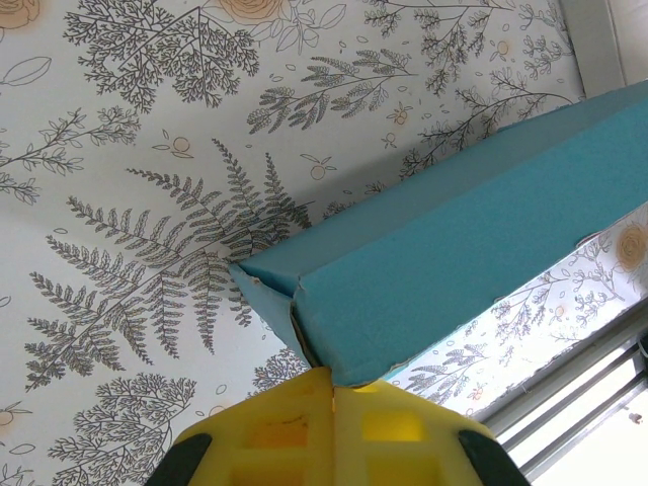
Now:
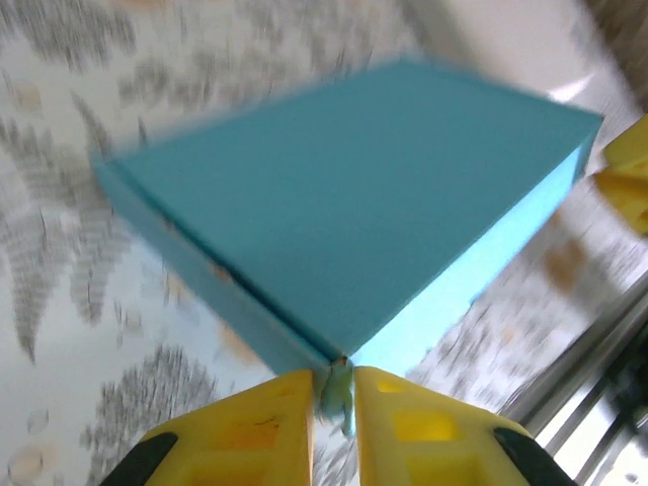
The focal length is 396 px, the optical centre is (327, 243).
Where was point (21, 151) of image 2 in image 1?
[187, 197]
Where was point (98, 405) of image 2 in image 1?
[258, 378]
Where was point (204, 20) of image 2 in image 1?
[320, 17]
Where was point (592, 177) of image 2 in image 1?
out of view
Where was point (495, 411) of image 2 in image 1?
[536, 369]
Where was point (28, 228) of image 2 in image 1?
[201, 260]
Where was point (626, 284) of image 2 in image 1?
out of view
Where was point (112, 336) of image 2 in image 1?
[263, 334]
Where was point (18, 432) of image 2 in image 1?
[216, 395]
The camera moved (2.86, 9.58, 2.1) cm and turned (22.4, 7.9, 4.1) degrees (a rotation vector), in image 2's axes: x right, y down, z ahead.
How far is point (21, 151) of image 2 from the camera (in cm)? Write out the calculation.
Match in image 1: (187, 197)
Lens distortion: small
Without the rotation = (187, 197) rotated by (-22.4, -7.9, -4.1) degrees = (117, 371)
Parallax in y = 371 - 151 = 220 px
Pixels from centre = 371 - 243 = 128 px
Depth = (focal length * move down - pixels from centre * move ahead) / parallax = (396 * 9.58 - 128 * 2.1) / 220 = (3793.68 - 268.8) / 220 = 3524.88 / 220 = 16.0 cm
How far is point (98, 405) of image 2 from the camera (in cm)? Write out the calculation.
Match in image 1: (258, 378)
Lens distortion: small
Without the rotation = (258, 378) rotated by (-22.4, -7.9, -4.1) degrees = (192, 610)
Parallax in y = 610 - 405 = 205 px
Pixels from centre = 610 - 243 = 367 px
Depth = (focal length * move down - pixels from centre * move ahead) / parallax = (396 * 9.58 - 367 * 2.1) / 205 = (3793.68 - 770.7) / 205 = 3022.98 / 205 = 14.7 cm
